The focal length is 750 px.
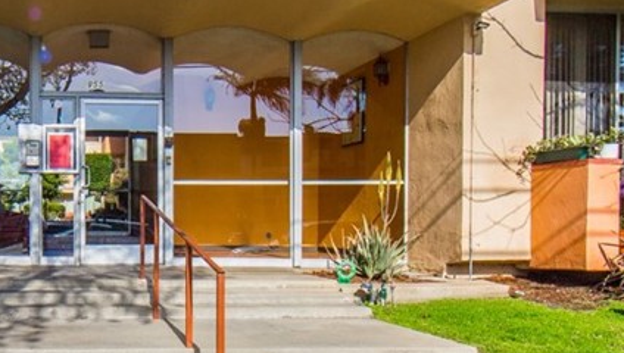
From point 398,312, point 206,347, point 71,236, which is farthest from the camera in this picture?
point 71,236

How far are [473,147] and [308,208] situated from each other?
221 centimetres

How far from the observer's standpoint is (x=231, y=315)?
7387 mm

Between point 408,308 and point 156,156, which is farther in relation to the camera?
point 156,156

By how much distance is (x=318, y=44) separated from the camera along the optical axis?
9.88 metres

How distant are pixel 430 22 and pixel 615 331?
160 inches

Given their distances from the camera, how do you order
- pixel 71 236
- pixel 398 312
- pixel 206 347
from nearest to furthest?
pixel 206 347 < pixel 398 312 < pixel 71 236

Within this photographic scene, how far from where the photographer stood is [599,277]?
29.8 feet

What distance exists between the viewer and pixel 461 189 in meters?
9.20

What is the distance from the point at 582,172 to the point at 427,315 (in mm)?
2423

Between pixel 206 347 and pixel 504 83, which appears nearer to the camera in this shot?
pixel 206 347

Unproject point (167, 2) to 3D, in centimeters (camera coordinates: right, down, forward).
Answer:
(-161, -193, 800)

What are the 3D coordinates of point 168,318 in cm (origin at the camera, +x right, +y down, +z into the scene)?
(-135, 131, 701)

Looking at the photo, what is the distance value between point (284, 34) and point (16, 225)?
13.6ft

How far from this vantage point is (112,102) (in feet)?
30.1

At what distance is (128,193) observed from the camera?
9334 mm

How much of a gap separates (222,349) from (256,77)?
5524 mm

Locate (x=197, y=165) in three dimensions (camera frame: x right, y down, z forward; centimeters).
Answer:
(-150, -15, 967)

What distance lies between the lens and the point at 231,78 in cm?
974

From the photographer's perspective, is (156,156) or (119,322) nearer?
(119,322)

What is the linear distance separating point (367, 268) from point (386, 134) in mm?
2405

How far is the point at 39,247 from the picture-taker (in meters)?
8.91

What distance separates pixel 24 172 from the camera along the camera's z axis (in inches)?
350
